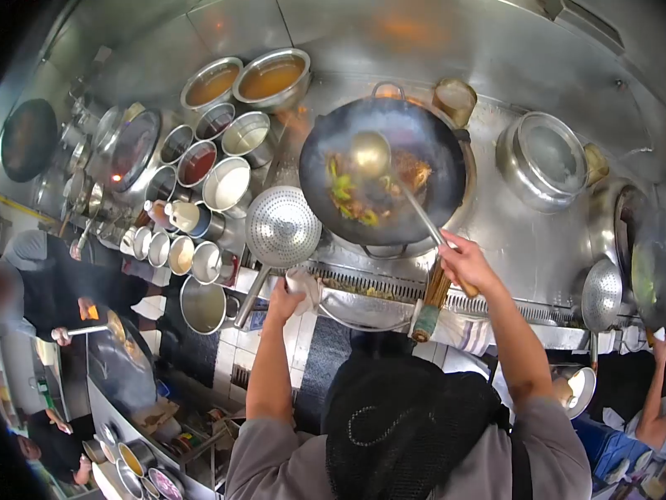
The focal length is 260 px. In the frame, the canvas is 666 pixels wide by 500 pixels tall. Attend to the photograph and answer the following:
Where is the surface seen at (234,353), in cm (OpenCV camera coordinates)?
(-67.7, 69.2, 154.9)

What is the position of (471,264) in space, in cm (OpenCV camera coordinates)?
(25.9, 2.9, 43.4)

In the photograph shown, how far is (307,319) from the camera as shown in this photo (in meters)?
1.48

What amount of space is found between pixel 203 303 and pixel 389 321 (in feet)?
2.75

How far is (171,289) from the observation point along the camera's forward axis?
1750 mm

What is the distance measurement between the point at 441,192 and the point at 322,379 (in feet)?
4.14

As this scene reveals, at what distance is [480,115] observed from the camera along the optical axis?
0.80 m

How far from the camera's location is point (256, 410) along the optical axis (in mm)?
371

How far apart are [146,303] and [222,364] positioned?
102.6cm

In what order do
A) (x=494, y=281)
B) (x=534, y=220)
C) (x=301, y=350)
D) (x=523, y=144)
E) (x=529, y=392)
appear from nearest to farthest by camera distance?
1. (x=529, y=392)
2. (x=494, y=281)
3. (x=523, y=144)
4. (x=534, y=220)
5. (x=301, y=350)

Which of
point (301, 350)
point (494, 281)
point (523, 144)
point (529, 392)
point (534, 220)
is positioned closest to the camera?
point (529, 392)

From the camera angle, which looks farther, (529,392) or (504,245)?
(504,245)

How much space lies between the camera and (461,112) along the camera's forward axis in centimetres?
70.8

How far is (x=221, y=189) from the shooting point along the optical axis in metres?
0.78

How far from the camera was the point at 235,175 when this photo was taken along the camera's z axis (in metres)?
0.81

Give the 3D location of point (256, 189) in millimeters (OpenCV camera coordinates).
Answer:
(-241, -187, 757)

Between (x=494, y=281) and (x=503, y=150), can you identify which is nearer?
(x=494, y=281)

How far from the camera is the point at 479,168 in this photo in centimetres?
77.8

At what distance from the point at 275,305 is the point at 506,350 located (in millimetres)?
508

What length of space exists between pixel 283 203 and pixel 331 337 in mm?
923

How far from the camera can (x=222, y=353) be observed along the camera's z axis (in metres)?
1.56

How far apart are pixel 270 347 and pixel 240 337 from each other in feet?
4.09
